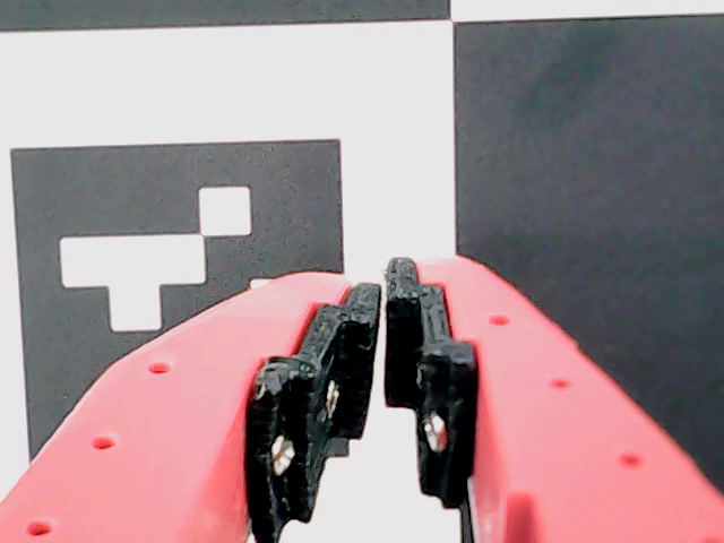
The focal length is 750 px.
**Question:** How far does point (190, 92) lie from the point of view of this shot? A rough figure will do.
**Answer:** approximately 10 cm

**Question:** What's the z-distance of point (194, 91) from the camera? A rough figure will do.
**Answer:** approximately 10 cm

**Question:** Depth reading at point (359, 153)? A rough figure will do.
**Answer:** approximately 10 cm

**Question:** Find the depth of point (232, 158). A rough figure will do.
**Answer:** approximately 10 cm

